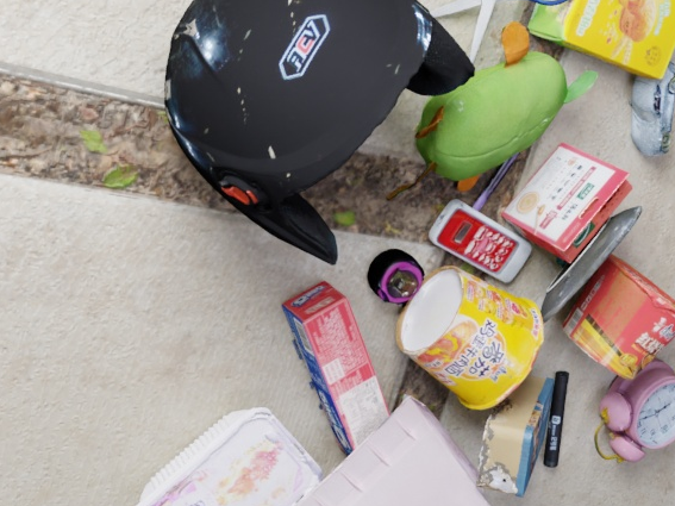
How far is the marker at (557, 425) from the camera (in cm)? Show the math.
Edges: (561, 370), (549, 467)
Real size parallel to the image plane ~ 12.5 cm
Size in pixels = sqrt((561 - 549)**2 + (467 - 370)**2) = 98 px
Focal length ~ 1090 px
Distance from the camera = focal length * real size / size in pixels = 1090 * 12.5 / 98 = 139.0 cm
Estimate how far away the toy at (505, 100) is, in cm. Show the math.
Edges: (390, 199), (542, 53)
Real size parallel to the image plane ~ 21.6 cm
Size in pixels = sqrt((542 - 390)**2 + (199 - 53)**2) = 211 px
Distance from the camera = focal length * real size / size in pixels = 1090 * 21.6 / 211 = 111.6 cm
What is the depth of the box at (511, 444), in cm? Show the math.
Edges: (532, 377), (513, 495)
Real size parallel to the image plane ~ 14.0 cm
Size in pixels = sqrt((532 - 513)**2 + (495 - 377)**2) = 120 px
Distance from the camera = focal length * real size / size in pixels = 1090 * 14.0 / 120 = 127.2 cm
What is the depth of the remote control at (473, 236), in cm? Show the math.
Edges: (437, 216), (523, 267)
Real size parallel to the image plane ~ 11.1 cm
Size in pixels = sqrt((523 - 437)**2 + (267 - 216)**2) = 100 px
Distance from the camera = focal length * real size / size in pixels = 1090 * 11.1 / 100 = 121.0 cm
